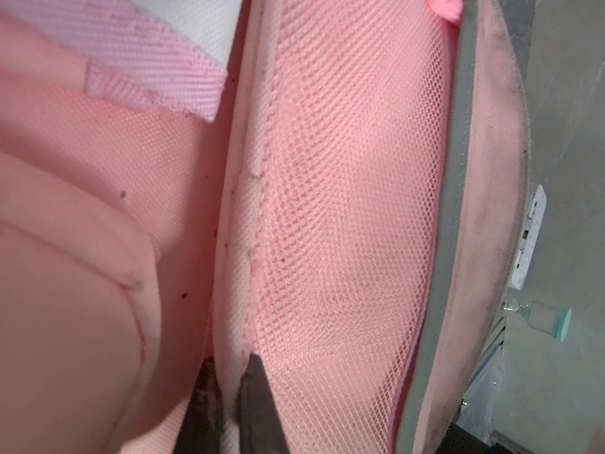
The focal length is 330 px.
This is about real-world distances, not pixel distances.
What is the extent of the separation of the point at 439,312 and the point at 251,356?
0.096 meters

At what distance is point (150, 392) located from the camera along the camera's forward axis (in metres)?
0.085

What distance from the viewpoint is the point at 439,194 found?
0.499 ft

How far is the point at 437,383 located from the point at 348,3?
162 millimetres

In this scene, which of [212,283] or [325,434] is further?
[325,434]

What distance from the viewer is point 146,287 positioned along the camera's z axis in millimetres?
70

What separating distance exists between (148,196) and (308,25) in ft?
0.185

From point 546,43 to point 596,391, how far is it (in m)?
0.554

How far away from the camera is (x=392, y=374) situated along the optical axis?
15.0 centimetres

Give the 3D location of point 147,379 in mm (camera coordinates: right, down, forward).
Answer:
(-37, 34, 77)

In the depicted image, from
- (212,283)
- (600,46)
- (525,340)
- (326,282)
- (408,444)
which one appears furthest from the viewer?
(525,340)

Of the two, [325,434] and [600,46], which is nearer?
[325,434]

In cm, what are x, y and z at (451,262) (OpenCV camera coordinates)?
(5.9, 1.3, 15.7)

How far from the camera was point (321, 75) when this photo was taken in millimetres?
90

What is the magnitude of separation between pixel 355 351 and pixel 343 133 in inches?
2.95

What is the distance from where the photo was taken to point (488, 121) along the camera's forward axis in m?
0.170

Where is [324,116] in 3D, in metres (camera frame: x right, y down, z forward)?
(0.005, -0.029, 0.094)

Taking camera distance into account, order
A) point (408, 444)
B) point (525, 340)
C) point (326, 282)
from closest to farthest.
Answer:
point (326, 282) < point (408, 444) < point (525, 340)

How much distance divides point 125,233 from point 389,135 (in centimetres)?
9.5

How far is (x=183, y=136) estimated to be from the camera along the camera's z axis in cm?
7.3

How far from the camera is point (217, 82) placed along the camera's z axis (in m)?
0.069

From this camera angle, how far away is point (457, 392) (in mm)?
206

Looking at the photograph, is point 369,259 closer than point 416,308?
Yes
